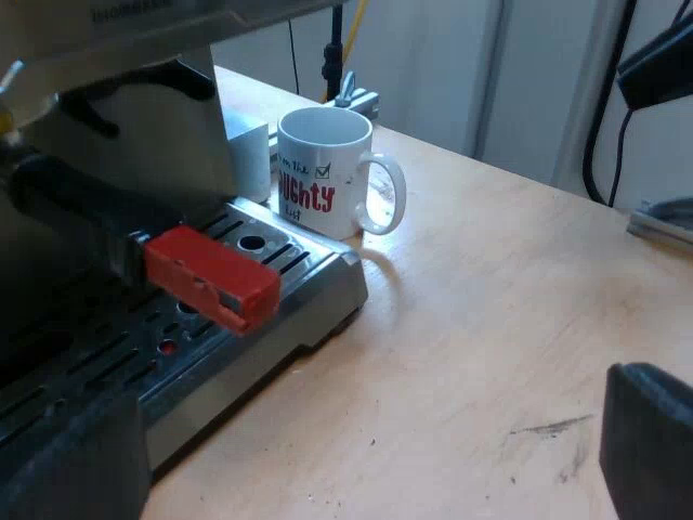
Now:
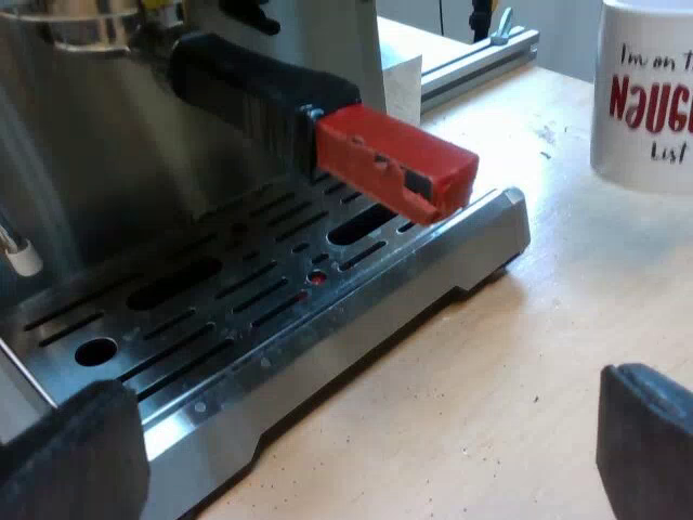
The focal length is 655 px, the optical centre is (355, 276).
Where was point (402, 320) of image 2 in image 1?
[251, 379]
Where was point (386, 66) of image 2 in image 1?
[234, 135]
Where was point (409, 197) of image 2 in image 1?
[224, 311]
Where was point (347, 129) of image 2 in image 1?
[170, 253]
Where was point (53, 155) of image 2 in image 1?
out of view
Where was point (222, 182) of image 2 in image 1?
[72, 257]
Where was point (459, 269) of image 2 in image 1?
[304, 327]
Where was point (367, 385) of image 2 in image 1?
[221, 442]
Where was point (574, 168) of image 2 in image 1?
[409, 223]
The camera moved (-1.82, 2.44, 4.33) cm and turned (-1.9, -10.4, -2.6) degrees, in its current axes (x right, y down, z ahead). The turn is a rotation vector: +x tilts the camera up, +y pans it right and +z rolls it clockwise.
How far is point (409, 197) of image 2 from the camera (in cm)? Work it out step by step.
Match in image 1: (224, 311)
Lens distortion: small
Without the rotation = (224, 311) rotated by (1.9, 10.4, 2.6) degrees = (344, 286)
Shift in y = 286 - 197 = 89 px
Pixels from centre = 286 - 276 = 10 px
Depth = (focal length × move down - pixels from centre × move ahead) / shift = (655 × 2.44 - 10 × 4.33) / 89 = (1598.2 - 43.3) / 89 = 1554.9 / 89 = 17.5 cm
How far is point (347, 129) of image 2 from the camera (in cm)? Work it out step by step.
Match in image 1: (170, 253)
Lens distortion: small
Without the rotation = (170, 253) rotated by (1.9, 10.4, 2.6) degrees = (295, 227)
Shift in y = 227 - 129 = 98 px
Pixels from centre = 227 - 276 = -49 px
Depth = (focal length × move down - pixels from centre × move ahead) / shift = (655 × 2.44 - (-49) × 4.33) / 98 = (1598.2 - (-212.17)) / 98 = 1810.37 / 98 = 18.5 cm
